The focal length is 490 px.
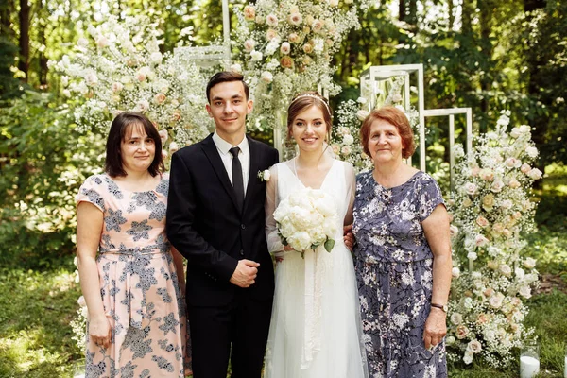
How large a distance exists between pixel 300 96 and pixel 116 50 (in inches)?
65.6

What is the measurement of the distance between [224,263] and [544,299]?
13.8ft

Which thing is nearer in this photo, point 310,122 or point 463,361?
point 310,122

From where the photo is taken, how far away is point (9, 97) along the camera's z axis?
308 inches

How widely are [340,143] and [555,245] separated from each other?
4.88 m

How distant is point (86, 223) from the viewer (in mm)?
2473

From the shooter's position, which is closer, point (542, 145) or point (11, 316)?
point (11, 316)

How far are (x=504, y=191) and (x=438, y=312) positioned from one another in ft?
5.54

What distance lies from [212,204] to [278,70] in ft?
4.94

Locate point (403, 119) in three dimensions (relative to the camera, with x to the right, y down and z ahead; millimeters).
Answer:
(621, -358, 2541)

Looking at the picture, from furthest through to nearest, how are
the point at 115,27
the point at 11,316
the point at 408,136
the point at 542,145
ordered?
1. the point at 542,145
2. the point at 11,316
3. the point at 115,27
4. the point at 408,136

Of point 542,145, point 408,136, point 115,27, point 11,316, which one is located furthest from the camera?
point 542,145

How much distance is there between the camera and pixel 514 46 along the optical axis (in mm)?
8477

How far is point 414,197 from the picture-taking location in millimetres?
2465

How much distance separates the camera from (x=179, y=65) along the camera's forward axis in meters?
3.73

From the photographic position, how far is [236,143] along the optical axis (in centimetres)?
265

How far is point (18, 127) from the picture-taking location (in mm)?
6418

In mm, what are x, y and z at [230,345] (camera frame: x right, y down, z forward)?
(-294, 862, 2719)

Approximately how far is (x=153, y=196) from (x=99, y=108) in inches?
50.7

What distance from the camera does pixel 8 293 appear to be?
587 cm

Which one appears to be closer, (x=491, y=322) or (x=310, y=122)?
(x=310, y=122)

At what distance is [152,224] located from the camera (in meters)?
2.57

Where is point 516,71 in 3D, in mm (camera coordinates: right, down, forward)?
(4918, -2484, 10414)
